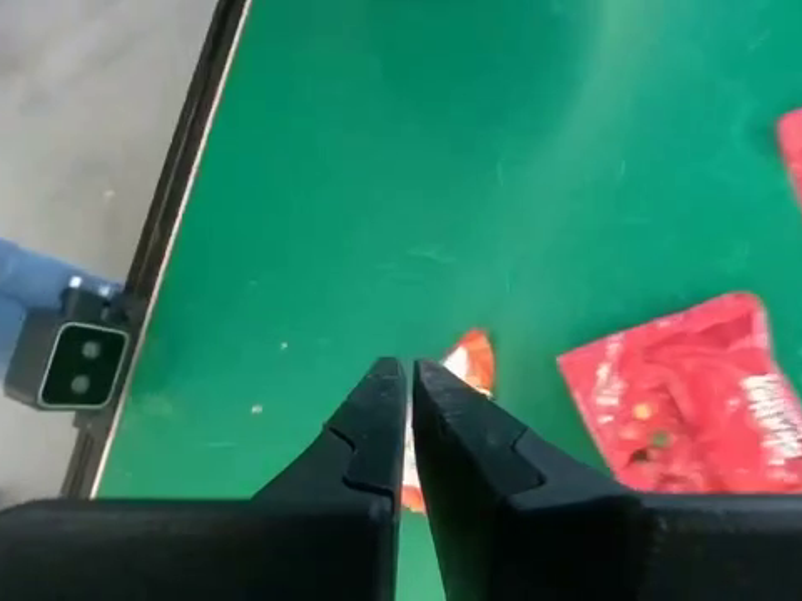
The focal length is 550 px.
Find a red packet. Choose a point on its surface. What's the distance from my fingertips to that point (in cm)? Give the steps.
Where the fingertips would meet: at (419, 390), depth ≈ 10.9 cm
Red packet: at (697, 419), depth ≈ 20.3 cm
Forward = object depth − fingertip depth = 20.3 − 10.9 = 9.4 cm
Right of the fingertips ≈ 11.4 cm
Down from the fingertips ≈ 2.8 cm
Distance = √(forward² + right² + down²) = √(9.4² + 11.4² + 2.8²) = 15.0 cm
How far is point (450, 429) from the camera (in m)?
0.076
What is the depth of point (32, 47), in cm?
159.6
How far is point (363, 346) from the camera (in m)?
0.262
